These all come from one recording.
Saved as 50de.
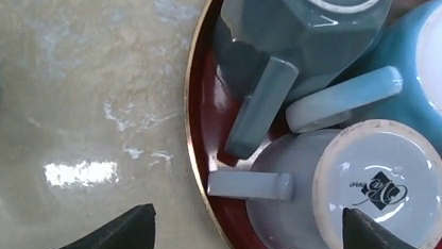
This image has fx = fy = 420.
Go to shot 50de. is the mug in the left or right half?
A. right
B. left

A

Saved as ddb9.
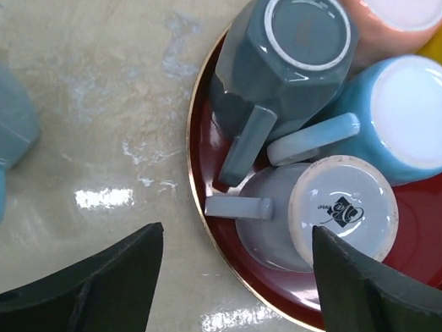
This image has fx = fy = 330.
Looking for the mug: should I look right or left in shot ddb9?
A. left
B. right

B

